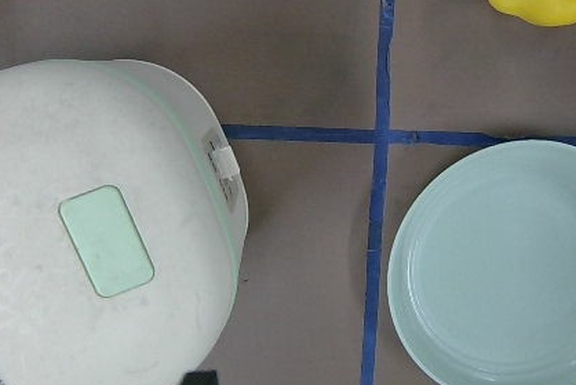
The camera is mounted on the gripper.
true length of the pale green button seen at 98,218 - 4.4 cm.
the pale green button seen at 98,218 measured width - 2.5 cm.
the pale green button seen at 98,218 vs the green plate seen at 522,269 farther - The green plate.
distance the green plate seen at 522,269 to the pale green button seen at 98,218 - 32.0 cm.
